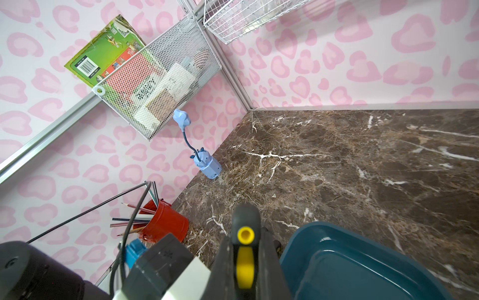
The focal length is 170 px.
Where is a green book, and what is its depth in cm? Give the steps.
Position in the image: (104, 49)
Edges: (80, 79), (133, 28)
Apparent size = √((133 − 80)² + (79 − 28)²) = 74 px
Real size ≈ 18.8 cm
Depth = focal length × real size / apparent size = 170 × 18.8 / 74 = 43.2 cm
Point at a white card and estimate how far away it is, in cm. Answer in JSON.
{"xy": [147, 90], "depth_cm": 50.3}
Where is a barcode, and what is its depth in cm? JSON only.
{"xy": [88, 68], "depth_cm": 43.7}
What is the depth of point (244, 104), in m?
0.785
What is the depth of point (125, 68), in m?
0.433
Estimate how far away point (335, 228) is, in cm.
23.3
